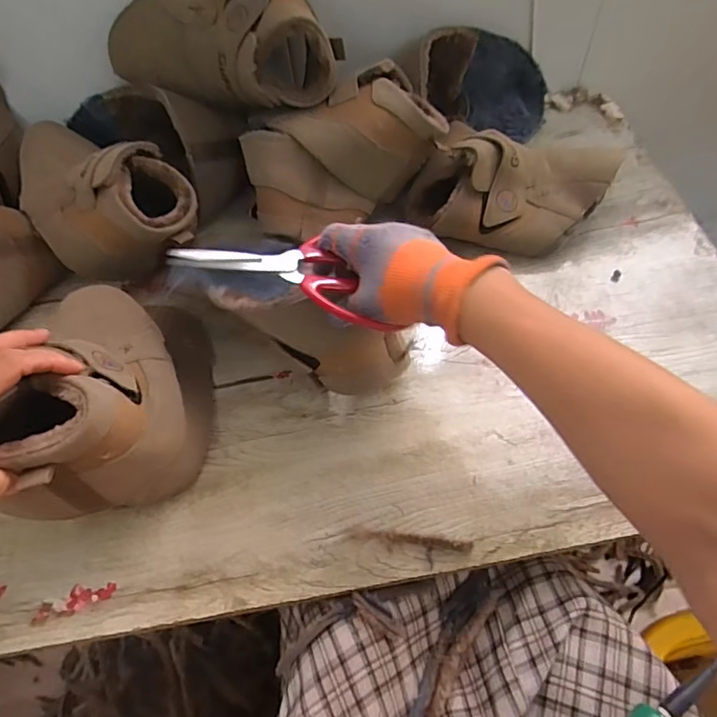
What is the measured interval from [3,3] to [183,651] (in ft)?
2.633

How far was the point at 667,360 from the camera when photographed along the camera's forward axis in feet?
1.761

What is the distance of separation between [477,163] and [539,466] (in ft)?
1.057

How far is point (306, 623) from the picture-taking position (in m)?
0.456

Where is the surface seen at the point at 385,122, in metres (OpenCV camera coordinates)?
(0.028, -0.244, 0.548)

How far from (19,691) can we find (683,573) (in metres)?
1.054

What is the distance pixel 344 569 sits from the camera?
0.443 meters

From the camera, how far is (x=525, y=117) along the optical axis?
2.421 feet

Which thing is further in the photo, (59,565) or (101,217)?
(101,217)

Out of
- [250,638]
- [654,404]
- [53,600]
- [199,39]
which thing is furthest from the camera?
[250,638]

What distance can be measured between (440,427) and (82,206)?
1.462 ft

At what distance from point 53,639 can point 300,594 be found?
0.670 ft

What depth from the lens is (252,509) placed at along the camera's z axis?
47.5 centimetres

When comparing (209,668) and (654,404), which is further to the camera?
(209,668)

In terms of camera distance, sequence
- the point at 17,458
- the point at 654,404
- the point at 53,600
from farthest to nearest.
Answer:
the point at 53,600, the point at 17,458, the point at 654,404

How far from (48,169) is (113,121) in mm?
105

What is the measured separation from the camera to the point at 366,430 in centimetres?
51.0

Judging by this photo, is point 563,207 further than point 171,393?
Yes

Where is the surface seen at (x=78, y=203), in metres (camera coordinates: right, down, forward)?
(-0.303, -0.168, 0.572)

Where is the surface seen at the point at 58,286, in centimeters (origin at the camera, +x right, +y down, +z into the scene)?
(-35.2, -8.4, 62.1)

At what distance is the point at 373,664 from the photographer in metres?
0.421

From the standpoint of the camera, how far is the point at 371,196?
23.83 inches

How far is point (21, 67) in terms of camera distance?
2.145ft
